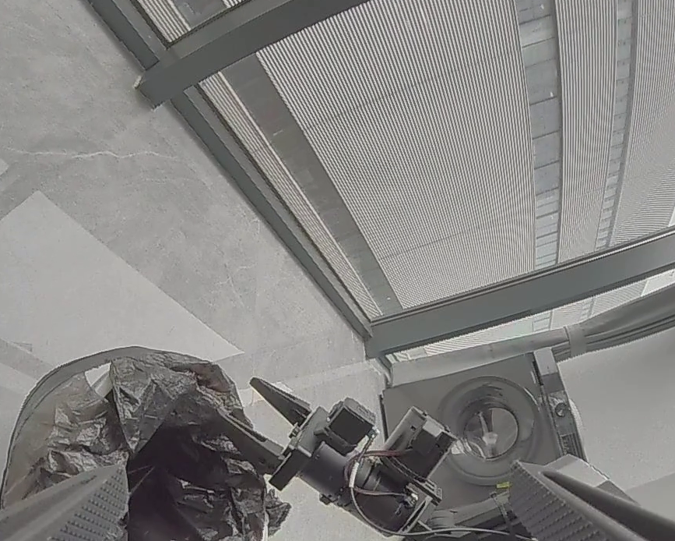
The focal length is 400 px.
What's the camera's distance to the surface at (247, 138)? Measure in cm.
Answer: Somewhere near 101.6 centimeters.
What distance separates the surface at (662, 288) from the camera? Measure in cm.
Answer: Approximately 171.6 centimeters.
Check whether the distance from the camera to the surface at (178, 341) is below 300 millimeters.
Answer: Nope.
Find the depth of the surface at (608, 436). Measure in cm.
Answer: 162.7 centimeters or so.
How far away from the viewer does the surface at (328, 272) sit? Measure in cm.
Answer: 144.9 centimeters.
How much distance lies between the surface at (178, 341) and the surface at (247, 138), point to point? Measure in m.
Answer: That's roughly 0.585 meters.
